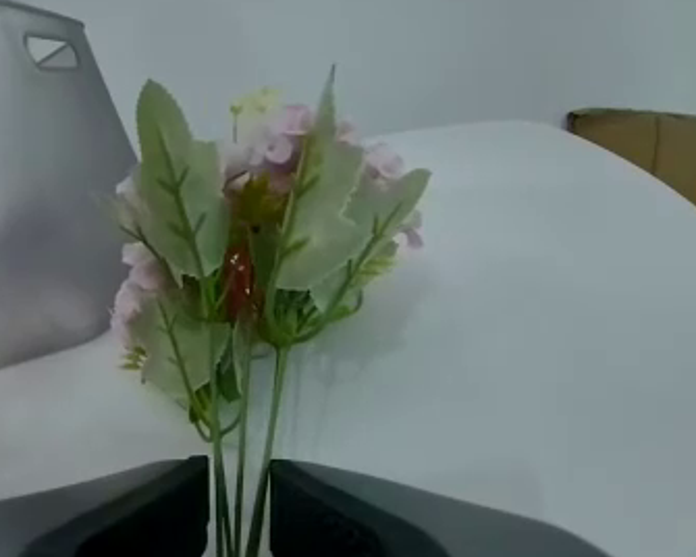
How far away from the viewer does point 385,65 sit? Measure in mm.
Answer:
514 mm
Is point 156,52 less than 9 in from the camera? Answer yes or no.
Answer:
No
